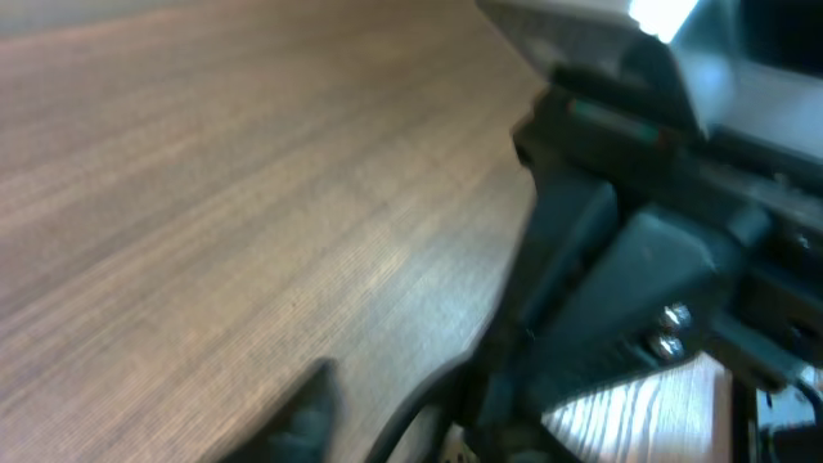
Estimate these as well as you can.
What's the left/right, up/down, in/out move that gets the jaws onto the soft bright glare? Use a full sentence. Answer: To bring the fingertips to the soft bright glare, the gripper must move 4.1 centimeters right, 7.3 centimeters up and 0.3 centimeters forward.
